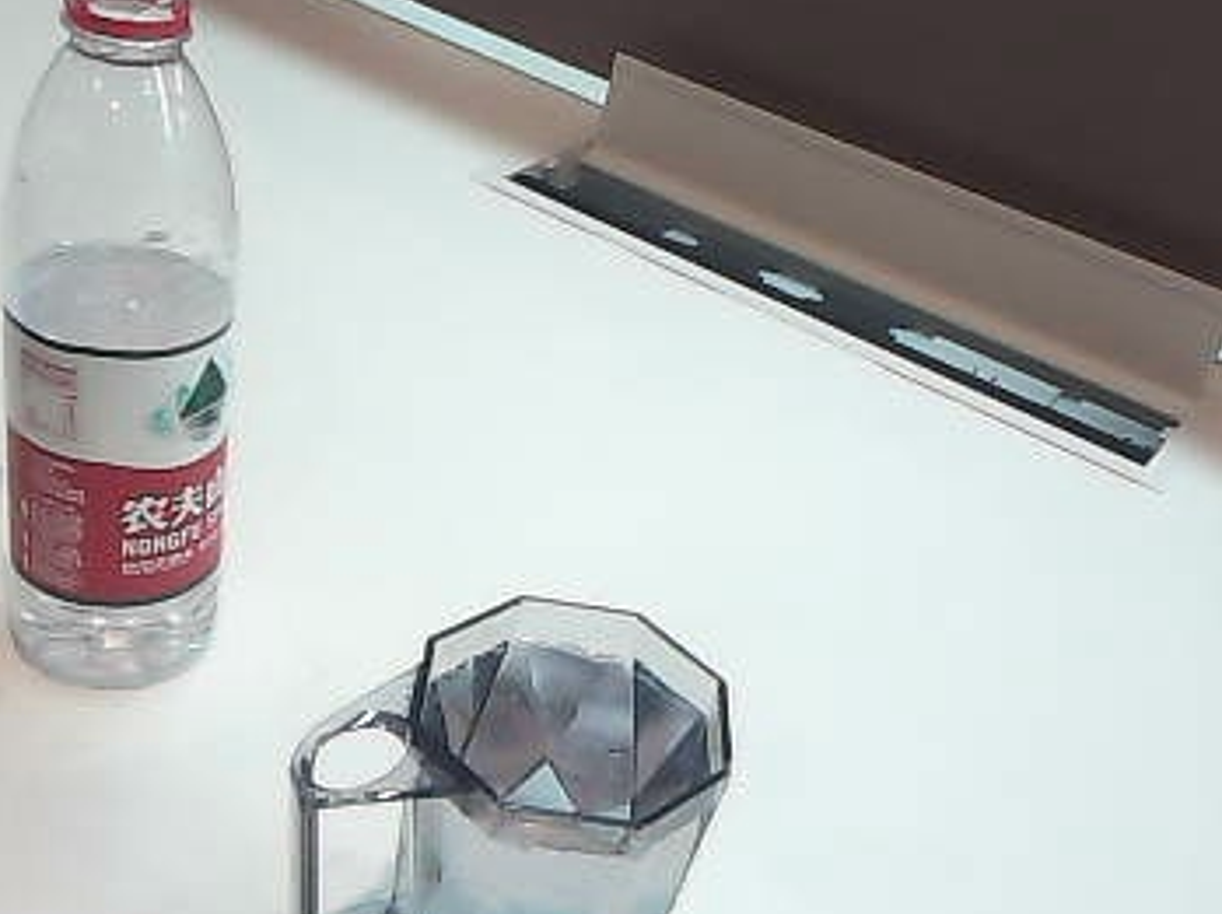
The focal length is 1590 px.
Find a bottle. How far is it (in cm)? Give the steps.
Pixel: (120, 190)
Edges: (5, 311), (229, 311)
Apparent span = 229 - 5 = 224 px
Real span ≈ 6.0 cm
Depth = focal length · real span / apparent span = 1590 · 6.0 / 224 = 42.6 cm
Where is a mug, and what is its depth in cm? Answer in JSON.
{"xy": [565, 768], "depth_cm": 42.2}
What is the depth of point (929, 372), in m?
0.792
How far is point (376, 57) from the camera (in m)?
1.029
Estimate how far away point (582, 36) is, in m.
0.993
